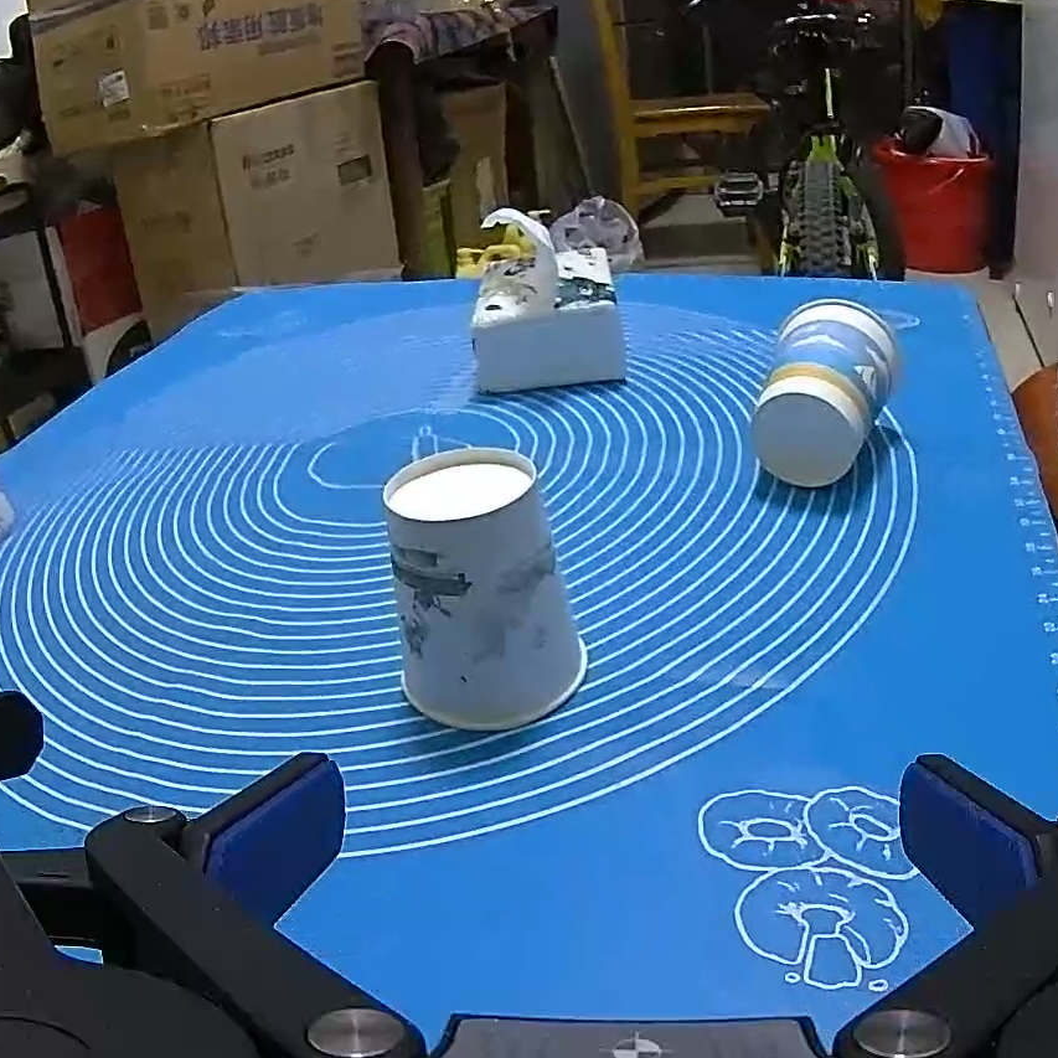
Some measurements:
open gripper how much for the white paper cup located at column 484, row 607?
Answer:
Roughly 2.1 inches.
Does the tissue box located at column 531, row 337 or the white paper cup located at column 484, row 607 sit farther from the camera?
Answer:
The tissue box.
